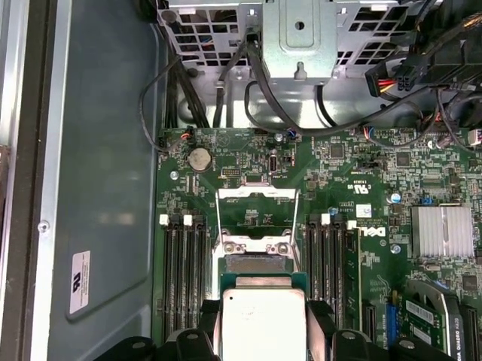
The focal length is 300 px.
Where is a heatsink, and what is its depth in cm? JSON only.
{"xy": [441, 230], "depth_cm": 24.6}
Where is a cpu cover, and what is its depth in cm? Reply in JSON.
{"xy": [256, 192], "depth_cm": 26.7}
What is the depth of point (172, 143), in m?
0.274
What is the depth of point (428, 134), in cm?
26.3
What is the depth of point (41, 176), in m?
0.122
